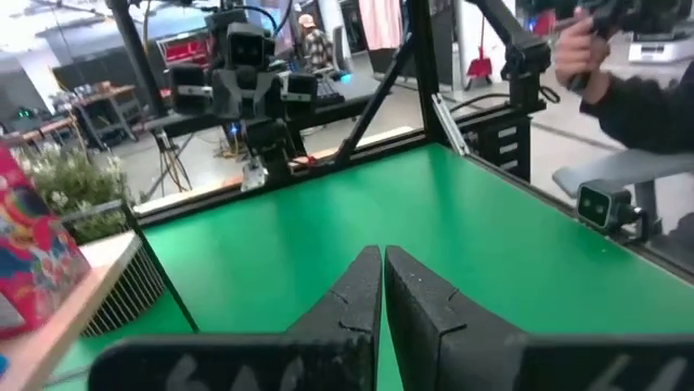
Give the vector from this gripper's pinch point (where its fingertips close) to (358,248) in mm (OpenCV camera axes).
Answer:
(2, 50, 388)

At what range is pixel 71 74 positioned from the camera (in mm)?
4557

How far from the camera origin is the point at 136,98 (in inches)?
202.24

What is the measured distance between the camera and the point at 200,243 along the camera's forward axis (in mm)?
616

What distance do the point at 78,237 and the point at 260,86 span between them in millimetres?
270

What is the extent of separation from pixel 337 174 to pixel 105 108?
17.929 ft

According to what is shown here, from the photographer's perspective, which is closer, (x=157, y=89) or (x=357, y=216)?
(x=357, y=216)

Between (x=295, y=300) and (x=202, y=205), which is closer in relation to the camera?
(x=295, y=300)

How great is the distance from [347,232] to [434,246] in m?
0.139

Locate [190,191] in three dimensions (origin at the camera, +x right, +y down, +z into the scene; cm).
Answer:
(-39.0, -1.8, 85.4)

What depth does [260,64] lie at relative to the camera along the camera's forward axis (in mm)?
467

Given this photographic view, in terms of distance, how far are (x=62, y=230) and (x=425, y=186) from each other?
499 mm

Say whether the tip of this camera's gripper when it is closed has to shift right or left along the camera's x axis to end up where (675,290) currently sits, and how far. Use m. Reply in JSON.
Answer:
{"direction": "right", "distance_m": 0.286}

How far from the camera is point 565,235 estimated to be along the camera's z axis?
421 mm

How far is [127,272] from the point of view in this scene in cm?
44.9

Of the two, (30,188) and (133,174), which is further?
(133,174)

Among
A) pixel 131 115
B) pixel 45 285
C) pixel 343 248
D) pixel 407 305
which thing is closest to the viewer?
pixel 407 305

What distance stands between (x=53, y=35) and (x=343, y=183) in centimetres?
555.2

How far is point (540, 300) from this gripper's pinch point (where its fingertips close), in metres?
0.302

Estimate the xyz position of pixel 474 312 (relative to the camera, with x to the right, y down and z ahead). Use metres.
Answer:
(0.023, 0.021, 0.065)

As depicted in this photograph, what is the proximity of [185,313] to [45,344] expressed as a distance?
0.194m

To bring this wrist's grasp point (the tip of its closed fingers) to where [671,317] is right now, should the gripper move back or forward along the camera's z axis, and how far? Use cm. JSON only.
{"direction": "forward", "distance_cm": 18.7}

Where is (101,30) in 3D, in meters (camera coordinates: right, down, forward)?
(-3.304, -2.230, 4.619)

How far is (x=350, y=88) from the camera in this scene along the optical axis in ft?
4.246

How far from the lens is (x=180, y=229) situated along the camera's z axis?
26.97 inches

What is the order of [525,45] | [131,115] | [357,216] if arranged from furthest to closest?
[131,115]
[525,45]
[357,216]

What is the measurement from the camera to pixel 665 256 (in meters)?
0.353
